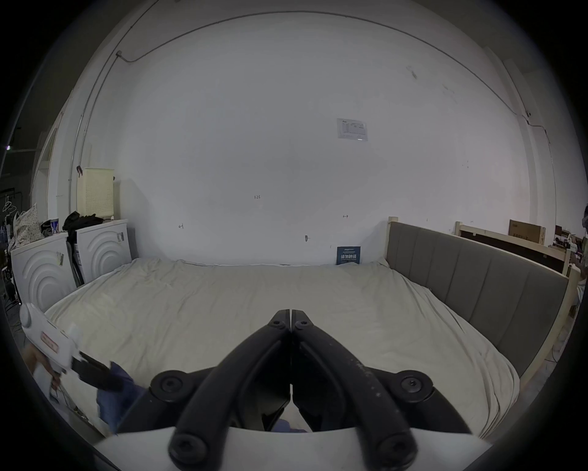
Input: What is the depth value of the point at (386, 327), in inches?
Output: 19.2 inches
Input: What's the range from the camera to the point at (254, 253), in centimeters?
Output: 122.9 centimeters
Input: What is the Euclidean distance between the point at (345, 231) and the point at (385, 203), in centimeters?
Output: 37.2 centimeters
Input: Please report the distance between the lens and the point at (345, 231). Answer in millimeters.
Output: 1198 millimeters
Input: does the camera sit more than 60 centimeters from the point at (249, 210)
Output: yep
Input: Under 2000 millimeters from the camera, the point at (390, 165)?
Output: yep
